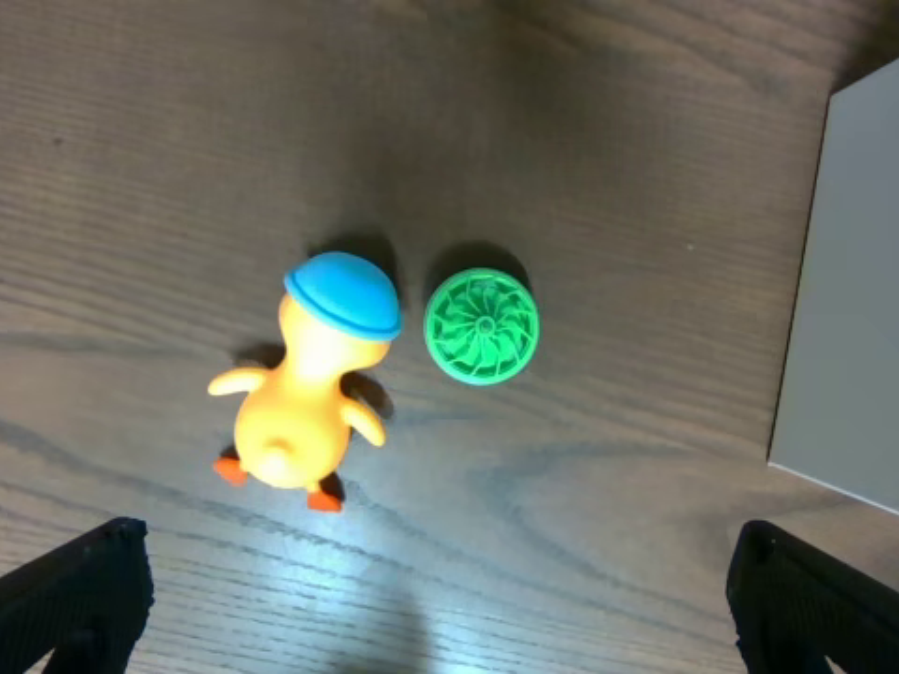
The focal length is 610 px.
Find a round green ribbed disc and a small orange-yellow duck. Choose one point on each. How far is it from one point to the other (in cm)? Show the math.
Round green ribbed disc: pixel (484, 315), depth ≈ 26.8 cm
Small orange-yellow duck: pixel (300, 418), depth ≈ 25.3 cm
Difference across the image ≈ 8.9 cm
Depth difference = 26.8 − 25.3 = 1.5 cm
Straight-line distance = √(difference across the image² + depth difference²) = √(8.9² + 1.5²) = 9.0 cm
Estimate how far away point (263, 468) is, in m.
0.25
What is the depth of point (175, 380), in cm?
29.1
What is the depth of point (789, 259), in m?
0.30
